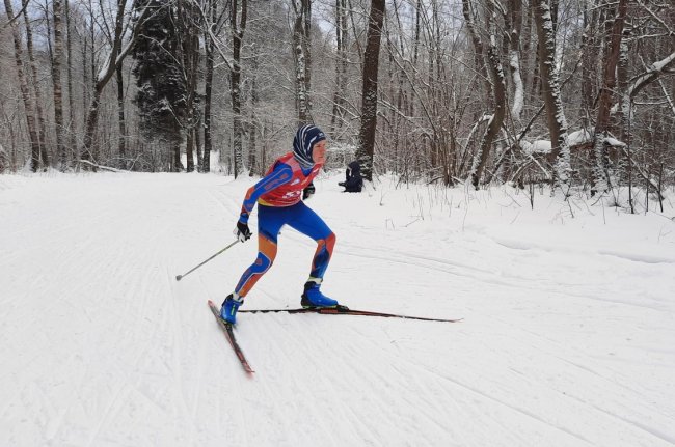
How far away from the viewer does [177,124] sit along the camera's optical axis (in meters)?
27.9

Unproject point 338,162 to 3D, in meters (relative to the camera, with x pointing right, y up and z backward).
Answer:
(0.02, 2.56, -17.66)

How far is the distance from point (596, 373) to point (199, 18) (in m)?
24.6

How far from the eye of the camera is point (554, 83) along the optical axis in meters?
7.70

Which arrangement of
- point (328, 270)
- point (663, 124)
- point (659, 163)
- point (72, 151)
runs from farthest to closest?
1. point (72, 151)
2. point (663, 124)
3. point (659, 163)
4. point (328, 270)

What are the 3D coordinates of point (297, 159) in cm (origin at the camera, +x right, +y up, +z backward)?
(-37, 59, -388)

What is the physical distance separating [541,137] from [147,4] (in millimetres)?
18973

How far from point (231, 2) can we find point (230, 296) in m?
21.3

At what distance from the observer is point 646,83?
7.48 metres

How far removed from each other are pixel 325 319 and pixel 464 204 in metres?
4.94

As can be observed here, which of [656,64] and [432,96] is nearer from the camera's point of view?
[656,64]

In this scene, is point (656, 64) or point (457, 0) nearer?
point (656, 64)

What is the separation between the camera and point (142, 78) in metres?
27.4

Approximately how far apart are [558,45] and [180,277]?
521 inches

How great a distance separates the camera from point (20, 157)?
98.4 ft

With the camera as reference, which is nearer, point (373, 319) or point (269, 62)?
point (373, 319)

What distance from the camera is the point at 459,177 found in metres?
11.4

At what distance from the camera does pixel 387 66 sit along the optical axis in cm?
1658

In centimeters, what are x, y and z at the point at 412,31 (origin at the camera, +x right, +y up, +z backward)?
(262, 668, -1470)

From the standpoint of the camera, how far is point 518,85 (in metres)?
10.2

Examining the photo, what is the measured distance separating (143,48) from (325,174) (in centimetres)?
1869

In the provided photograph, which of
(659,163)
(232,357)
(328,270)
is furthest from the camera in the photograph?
(659,163)

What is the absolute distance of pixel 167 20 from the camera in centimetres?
2681
